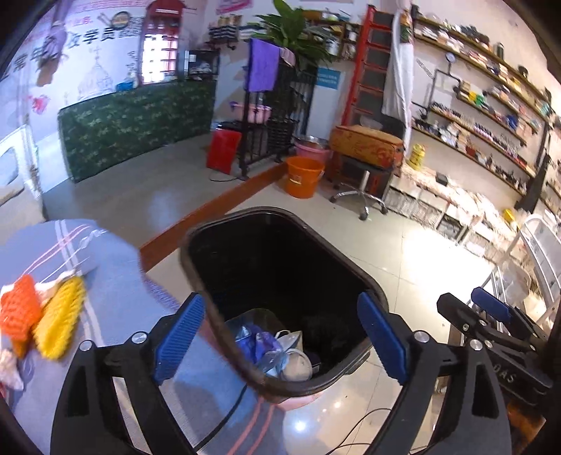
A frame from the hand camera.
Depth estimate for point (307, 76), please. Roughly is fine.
164 cm.
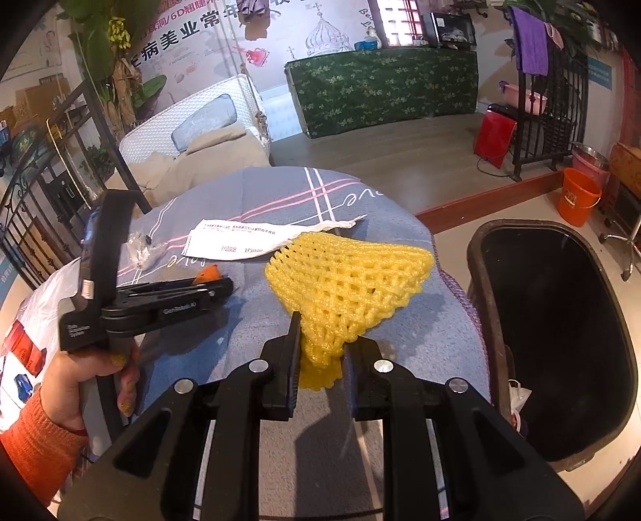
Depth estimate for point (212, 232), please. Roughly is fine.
30 cm.
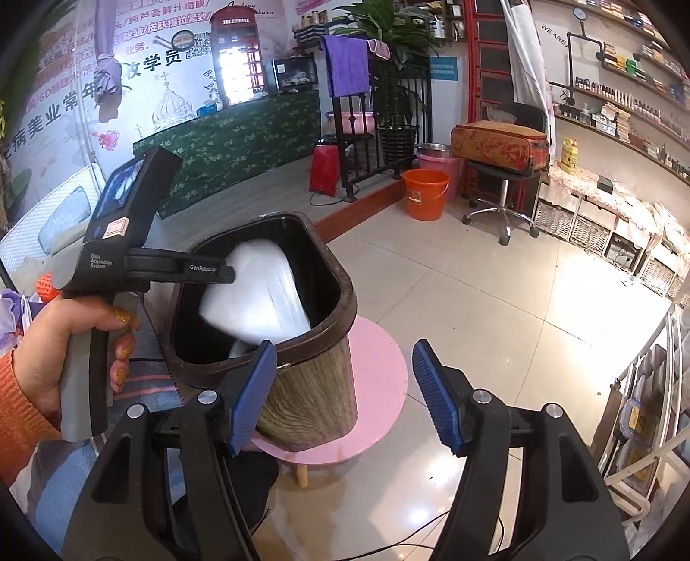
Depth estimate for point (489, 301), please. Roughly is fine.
100 cm.
